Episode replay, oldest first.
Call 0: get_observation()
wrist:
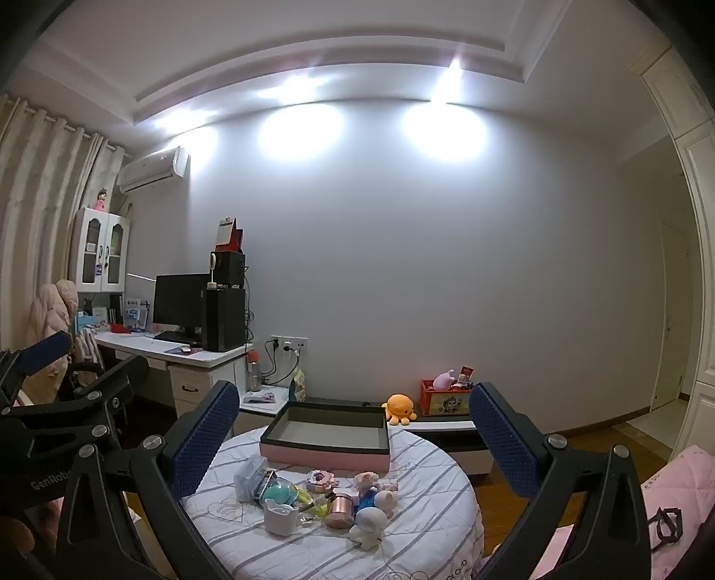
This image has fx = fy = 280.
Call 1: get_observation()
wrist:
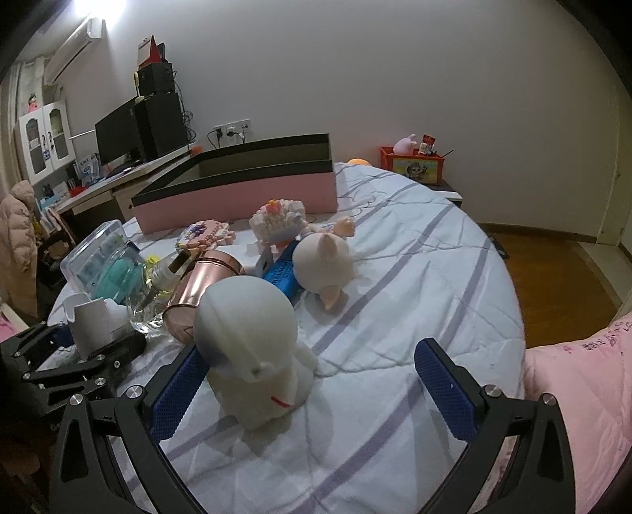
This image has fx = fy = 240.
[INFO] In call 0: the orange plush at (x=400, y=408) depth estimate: 1.38 meters
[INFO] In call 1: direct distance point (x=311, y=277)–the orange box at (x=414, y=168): 1.21 meters
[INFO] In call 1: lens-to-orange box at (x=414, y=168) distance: 1.09 meters
